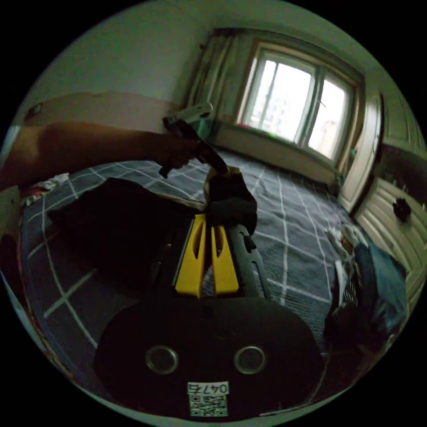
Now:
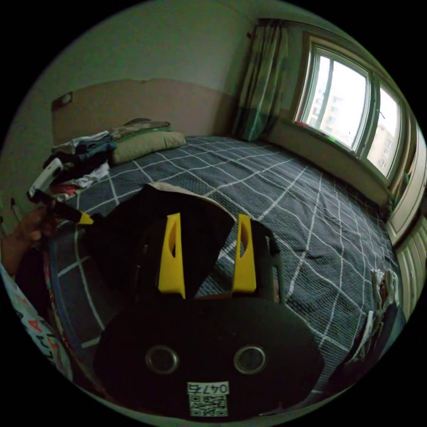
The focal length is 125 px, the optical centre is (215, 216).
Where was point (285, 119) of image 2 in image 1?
[228, 123]
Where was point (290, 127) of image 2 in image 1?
[233, 130]
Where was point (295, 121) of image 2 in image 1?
[237, 123]
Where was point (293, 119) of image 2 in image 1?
[235, 122]
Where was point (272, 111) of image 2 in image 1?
[217, 116]
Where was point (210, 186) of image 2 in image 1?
[153, 178]
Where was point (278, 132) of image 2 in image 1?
[222, 135]
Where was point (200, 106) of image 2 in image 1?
[149, 116]
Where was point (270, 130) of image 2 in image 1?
[214, 134]
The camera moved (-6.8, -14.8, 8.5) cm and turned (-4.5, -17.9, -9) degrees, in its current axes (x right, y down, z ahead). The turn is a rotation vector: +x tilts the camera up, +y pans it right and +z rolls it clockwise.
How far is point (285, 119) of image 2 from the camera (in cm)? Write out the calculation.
In image 1: (228, 123)
Lens distortion: too large to triangulate
Depth by eye: about 129.1 cm
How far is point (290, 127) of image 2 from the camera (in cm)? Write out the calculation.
In image 1: (233, 130)
Lens distortion: too large to triangulate
Depth by eye: about 131.1 cm
